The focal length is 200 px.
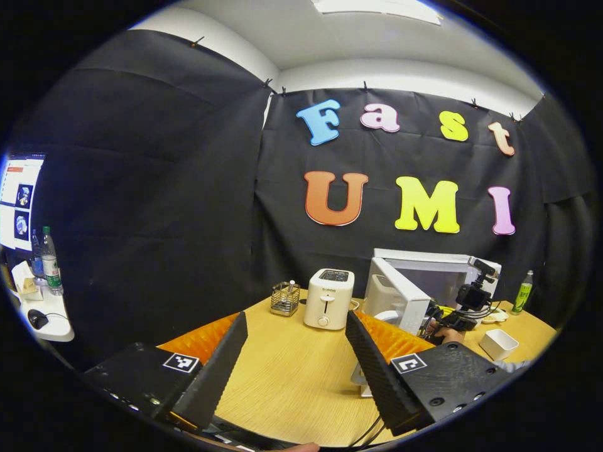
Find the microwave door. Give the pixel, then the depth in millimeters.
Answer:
(399, 302), 197 millimeters

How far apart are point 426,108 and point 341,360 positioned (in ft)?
4.497

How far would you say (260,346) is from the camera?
1.225 ft

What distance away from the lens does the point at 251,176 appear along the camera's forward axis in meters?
0.937

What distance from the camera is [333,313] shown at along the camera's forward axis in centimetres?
46.1

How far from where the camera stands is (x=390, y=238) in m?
0.865

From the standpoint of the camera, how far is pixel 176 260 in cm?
66.5

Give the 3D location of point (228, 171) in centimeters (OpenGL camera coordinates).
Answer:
(-32.8, 28.2, -83.2)

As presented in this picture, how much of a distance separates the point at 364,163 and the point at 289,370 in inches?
38.40

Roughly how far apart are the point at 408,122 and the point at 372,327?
1.169 meters

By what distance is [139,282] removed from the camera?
21.16 inches

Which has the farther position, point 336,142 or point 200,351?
point 336,142

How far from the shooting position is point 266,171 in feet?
3.174

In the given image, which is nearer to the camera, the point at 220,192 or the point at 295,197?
the point at 220,192

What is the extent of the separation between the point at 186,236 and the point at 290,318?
20.69 inches

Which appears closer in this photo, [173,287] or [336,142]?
[173,287]

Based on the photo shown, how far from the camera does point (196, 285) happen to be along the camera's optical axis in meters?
0.731

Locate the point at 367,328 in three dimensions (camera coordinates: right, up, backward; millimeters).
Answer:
(45, -78, -115)

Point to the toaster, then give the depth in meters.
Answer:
(329, 298), 0.457 meters

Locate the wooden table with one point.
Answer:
(292, 383)
